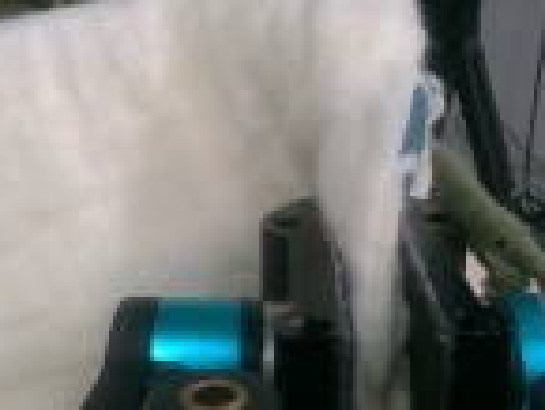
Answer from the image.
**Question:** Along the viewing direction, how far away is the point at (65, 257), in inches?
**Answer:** 6.2 in

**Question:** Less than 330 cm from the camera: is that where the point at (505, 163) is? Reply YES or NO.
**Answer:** YES

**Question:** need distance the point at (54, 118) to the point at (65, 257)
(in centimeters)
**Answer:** 2.7 cm

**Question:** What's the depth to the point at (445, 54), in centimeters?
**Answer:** 126.5 cm

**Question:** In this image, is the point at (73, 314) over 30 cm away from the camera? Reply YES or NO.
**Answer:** NO

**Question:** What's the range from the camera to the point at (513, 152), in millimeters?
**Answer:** 1581 mm

